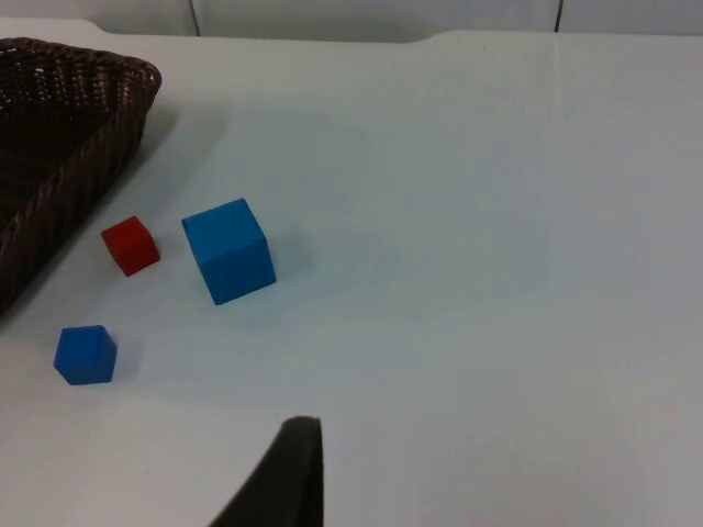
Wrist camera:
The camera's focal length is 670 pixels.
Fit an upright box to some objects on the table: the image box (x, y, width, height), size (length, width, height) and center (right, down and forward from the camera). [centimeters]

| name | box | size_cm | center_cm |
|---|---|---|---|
| small blue cube | [54, 325, 62, 60] | [3.1, 2.9, 2.7] | [-17.7, 6.4, 45.2] |
| small blue cube | [182, 199, 94, 106] | [5.0, 4.8, 4.9] | [-9.0, -0.6, 49.5] |
| red cube | [101, 216, 58, 61] | [3.1, 2.7, 2.8] | [-17.0, -1.2, 52.0] |

